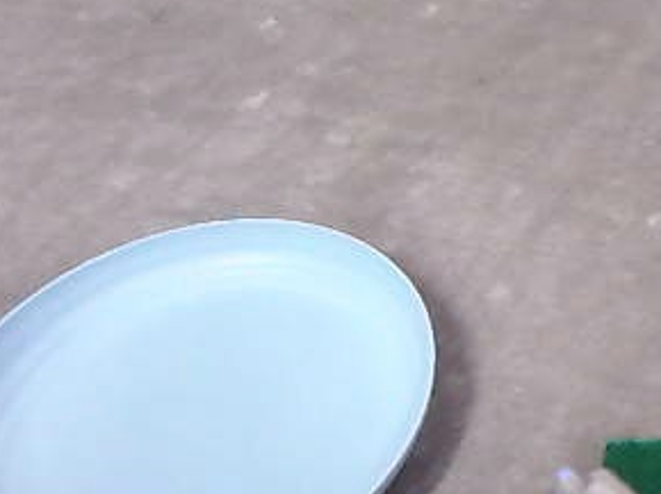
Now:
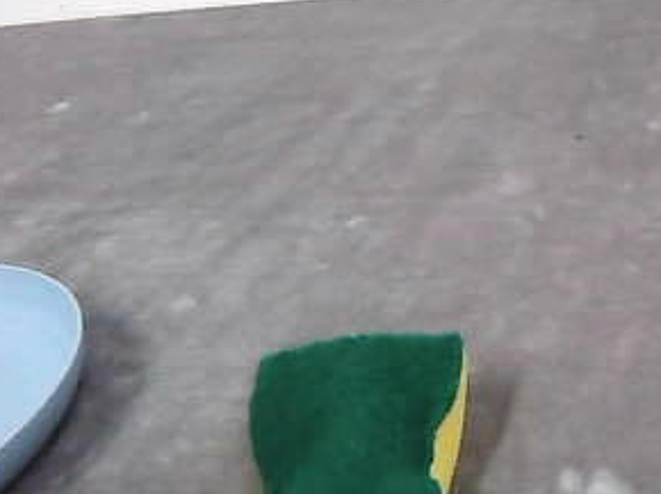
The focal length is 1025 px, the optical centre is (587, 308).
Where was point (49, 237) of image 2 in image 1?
[362, 168]
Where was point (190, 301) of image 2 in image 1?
[506, 292]
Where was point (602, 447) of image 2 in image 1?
out of view
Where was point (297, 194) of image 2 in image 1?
[595, 165]
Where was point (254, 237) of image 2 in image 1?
[558, 218]
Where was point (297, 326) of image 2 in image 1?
[609, 352]
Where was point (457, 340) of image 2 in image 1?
out of view
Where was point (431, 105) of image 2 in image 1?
out of view
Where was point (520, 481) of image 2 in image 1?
out of view
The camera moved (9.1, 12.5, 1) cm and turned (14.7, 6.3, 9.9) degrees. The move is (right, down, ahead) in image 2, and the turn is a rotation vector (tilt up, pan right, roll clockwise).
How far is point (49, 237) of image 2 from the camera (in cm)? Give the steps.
Match in image 1: (362, 168)
Lens distortion: small
Without the rotation = (362, 168) rotated by (-14.7, -6.3, -9.9) degrees = (241, 484)
Disparity in y = 484 − 237 = 247 px
Pixels from centre = 484 − 308 = 176 px
Depth = (focal length × move down − pixels from centre × move ahead) / disparity = (1025 × 12.5 − 176 × 1) / 247 = (12812.5 − 176) / 247 = 12636.5 / 247 = 51.2 cm
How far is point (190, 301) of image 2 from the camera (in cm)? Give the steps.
Match in image 1: (506, 292)
Lens distortion: small
Without the rotation = (506, 292) rotated by (-14.7, -6.3, -9.9) degrees = (409, 586)
Disparity in y = 586 − 301 = 285 px
Pixels from centre = 586 − 308 = 278 px
Depth = (focal length × move down − pixels from centre × move ahead) / disparity = (1025 × 12.5 − 278 × 1) / 285 = (12812.5 − 278) / 285 = 12534.5 / 285 = 44.0 cm
